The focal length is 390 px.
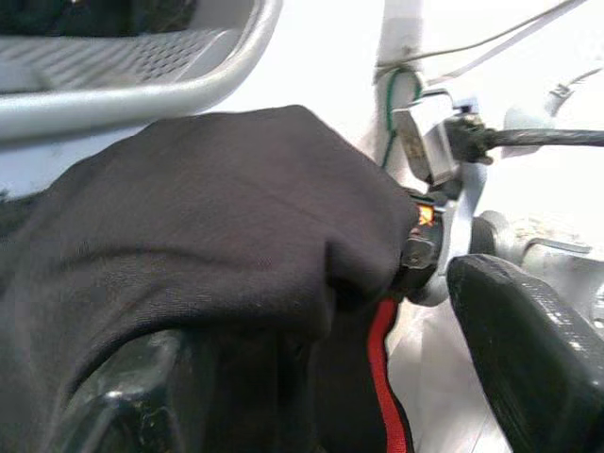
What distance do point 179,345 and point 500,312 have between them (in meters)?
0.062

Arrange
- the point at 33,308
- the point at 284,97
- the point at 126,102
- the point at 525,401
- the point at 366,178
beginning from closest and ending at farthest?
the point at 525,401 → the point at 33,308 → the point at 366,178 → the point at 126,102 → the point at 284,97

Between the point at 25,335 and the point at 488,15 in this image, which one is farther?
the point at 488,15

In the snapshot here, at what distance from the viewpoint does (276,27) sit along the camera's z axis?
0.260m

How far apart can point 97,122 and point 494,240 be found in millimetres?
204

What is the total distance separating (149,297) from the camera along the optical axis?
7.3 cm

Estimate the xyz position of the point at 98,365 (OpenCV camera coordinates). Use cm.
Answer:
(-3.6, 2.5, 6.7)

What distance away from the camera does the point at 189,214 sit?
84 mm

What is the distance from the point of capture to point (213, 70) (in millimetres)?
231

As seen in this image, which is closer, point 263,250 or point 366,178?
point 263,250

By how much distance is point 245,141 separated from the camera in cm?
10.5

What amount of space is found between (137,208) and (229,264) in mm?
27

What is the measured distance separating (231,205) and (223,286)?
0.79 inches

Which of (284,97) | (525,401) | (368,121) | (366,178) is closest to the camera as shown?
(525,401)

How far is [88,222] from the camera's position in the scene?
9.0cm

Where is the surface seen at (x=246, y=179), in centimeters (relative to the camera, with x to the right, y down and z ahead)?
(-1.4, -1.1, 9.3)

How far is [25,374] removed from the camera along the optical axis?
8.4cm

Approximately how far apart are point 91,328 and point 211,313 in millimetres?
25

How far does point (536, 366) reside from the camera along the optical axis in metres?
0.065

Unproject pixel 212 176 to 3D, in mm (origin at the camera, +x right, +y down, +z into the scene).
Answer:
(-22, -12, 91)

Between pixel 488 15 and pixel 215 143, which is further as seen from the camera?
pixel 488 15

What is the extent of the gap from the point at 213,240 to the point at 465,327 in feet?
0.211

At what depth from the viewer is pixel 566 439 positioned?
61mm
